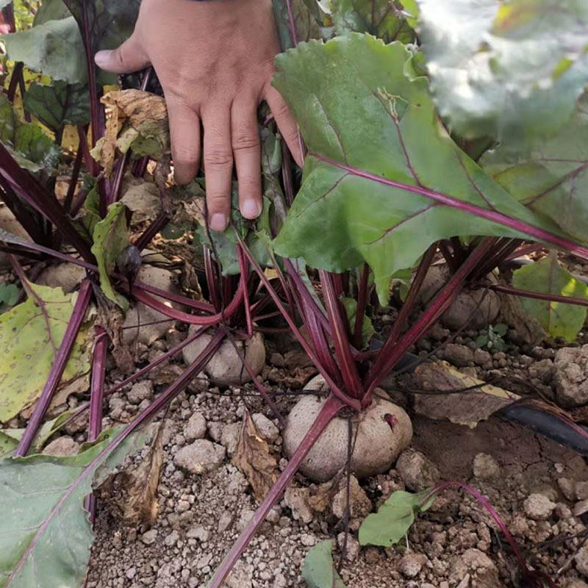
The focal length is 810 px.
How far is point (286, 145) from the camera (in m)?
0.52
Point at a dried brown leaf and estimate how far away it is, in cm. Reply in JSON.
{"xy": [459, 400], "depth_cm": 56.0}
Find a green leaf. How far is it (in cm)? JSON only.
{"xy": [377, 163], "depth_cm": 42.0}
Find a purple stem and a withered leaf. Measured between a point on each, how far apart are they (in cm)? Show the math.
Purple stem: at (96, 401), depth ≈ 54.1 cm
Withered leaf: at (136, 488), depth ≈ 48.9 cm
Difference in the image plane ≈ 5.9 cm
Depth difference = 54.1 − 48.9 = 5.2 cm
Distance = √(difference in the image plane² + depth difference²) = √(5.9² + 5.2²) = 7.9 cm
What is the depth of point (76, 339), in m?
0.58
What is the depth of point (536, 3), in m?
0.31
